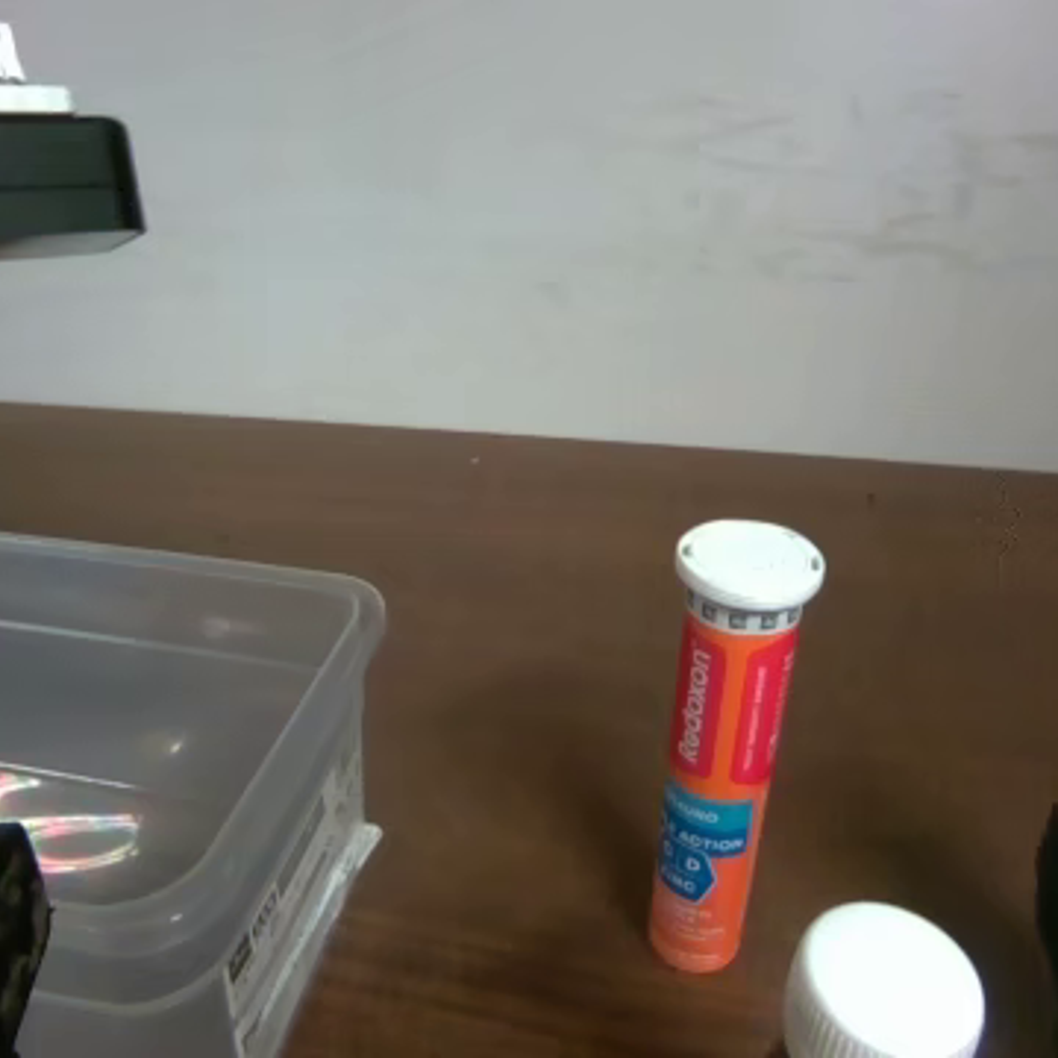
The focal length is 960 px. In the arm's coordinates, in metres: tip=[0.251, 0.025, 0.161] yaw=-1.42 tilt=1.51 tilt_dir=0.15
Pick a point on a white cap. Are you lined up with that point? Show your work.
White cap: at (880, 985)
Spot straight below the gripper: below the image
Error right in the image ≈ 0.060 m
Error up in the image ≈ 0.031 m
Image right, in the arm's axes = (cos(yaw), sin(yaw)) = (cos(-1.42), sin(-1.42)) = (0.150, -0.989)
Image up, in the arm's axes = (-sin(yaw), cos(yaw)) = (0.989, 0.150)
Move = error right * image right + error up * image up = 0.060 * (0.150, -0.989) + 0.031 * (0.989, 0.150) = (0.040, -0.055) m
New position = tip + move = (0.251, 0.025) + (0.040, -0.055) = (0.291, -0.030) m
Length of the move = sqrt(0.040^2 + (-0.055)^2) = 0.068 m
Lined up (within 0.02 m)? 0.068 >= 0.02, so no
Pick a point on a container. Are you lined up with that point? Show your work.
Container: at (750, 568)
Spot straight below the gripper: below the image
Error right in the image ≈ 0.057 m
Error up in the image ≈ 0.122 m
Image right, in the arm's axes = (cos(yaw), sin(yaw)) = (cos(-1.42), sin(-1.42)) = (0.150, -0.989)
Image up, in the arm's axes = (-sin(yaw), cos(yaw)) = (0.989, 0.150)
Move = error right * image right + error up * image up = 0.057 * (0.150, -0.989) + 0.122 * (0.989, 0.150) = (0.129, -0.038) m
New position = tip + move = (0.251, 0.025) + (0.129, -0.038) = (0.380, -0.013) m
Length of the move = sqrt(0.129^2 + (-0.038)^2) = 0.134 m
Lined up (within 0.02 m)? 0.134 >= 0.02, so no
